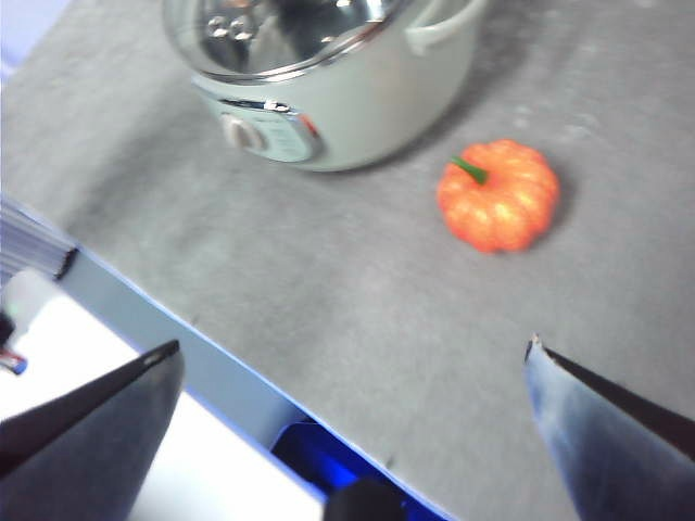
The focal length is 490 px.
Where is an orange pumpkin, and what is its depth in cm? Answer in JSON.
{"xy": [497, 194], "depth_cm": 34.2}
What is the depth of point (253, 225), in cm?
46.9
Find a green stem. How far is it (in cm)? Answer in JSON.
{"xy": [479, 174], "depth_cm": 34.7}
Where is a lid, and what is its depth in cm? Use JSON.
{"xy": [237, 40], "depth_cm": 47.7}
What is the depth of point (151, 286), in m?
0.481
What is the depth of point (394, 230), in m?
0.416
